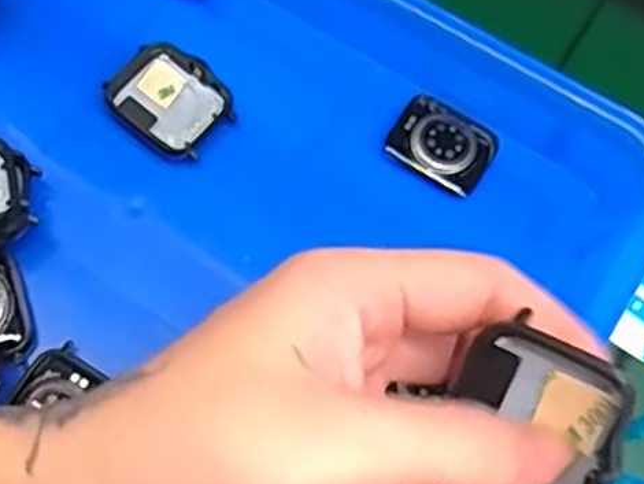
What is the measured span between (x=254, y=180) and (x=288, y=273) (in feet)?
0.443

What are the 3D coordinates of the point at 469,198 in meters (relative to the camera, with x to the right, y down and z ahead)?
(0.054, -0.016, 0.345)

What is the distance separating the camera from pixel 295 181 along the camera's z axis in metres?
0.342

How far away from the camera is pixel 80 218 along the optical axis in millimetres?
325

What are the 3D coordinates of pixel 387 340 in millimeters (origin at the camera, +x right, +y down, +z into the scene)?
(15, 25, 218)

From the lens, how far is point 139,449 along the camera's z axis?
17.3cm

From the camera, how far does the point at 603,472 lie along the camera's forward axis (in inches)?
7.85

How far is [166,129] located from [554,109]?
0.148m

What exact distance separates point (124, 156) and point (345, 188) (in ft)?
0.289

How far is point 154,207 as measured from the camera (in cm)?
32.7

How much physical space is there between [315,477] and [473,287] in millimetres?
67

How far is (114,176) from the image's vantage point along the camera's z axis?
1.079ft

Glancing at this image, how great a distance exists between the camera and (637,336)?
340mm

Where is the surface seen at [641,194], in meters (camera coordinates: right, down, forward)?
(0.111, -0.017, 0.330)

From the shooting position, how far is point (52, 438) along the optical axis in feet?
0.578

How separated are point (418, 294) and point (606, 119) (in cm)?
15.9

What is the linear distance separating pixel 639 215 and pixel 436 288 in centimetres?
14.2

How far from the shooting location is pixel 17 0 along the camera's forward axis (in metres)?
0.338
